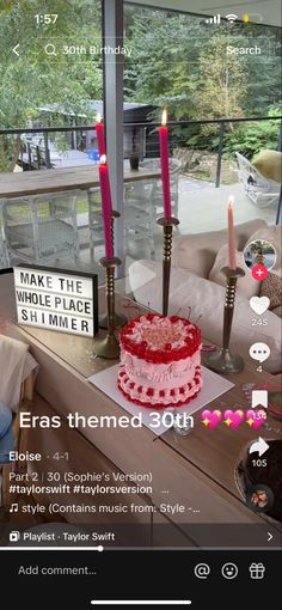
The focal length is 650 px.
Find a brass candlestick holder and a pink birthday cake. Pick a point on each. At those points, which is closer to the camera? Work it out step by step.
Brass candlestick holder: pixel (116, 316), depth ≈ 167.2 cm
Pink birthday cake: pixel (160, 361), depth ≈ 132.2 cm
Compare the depths: 132.2 < 167.2
Answer: pink birthday cake
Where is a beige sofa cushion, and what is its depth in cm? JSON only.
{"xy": [208, 246], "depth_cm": 253.6}
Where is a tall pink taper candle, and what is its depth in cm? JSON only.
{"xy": [165, 165], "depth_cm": 147.7}
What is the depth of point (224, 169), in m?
1.890
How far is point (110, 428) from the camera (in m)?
1.365
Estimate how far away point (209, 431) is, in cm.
130.0
